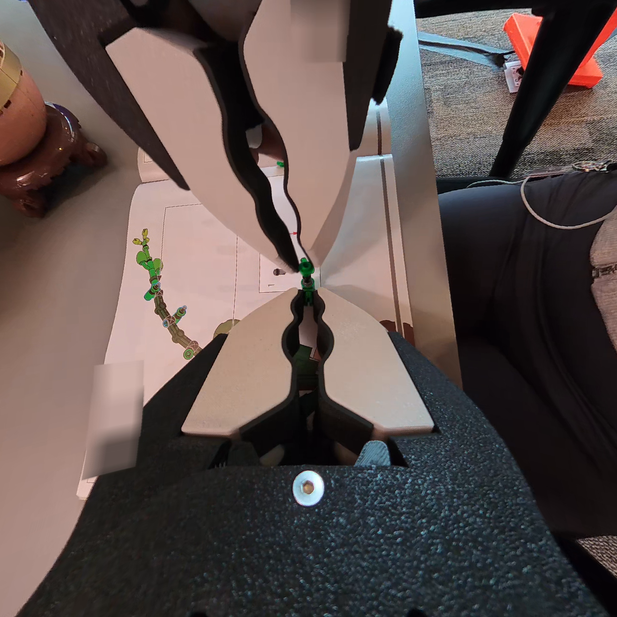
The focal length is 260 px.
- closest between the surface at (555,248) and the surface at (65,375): The surface at (65,375)
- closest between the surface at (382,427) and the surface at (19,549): The surface at (382,427)
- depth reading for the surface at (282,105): 77mm
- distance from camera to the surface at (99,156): 190mm
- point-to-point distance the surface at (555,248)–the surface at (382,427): 255mm
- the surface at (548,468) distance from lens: 210mm
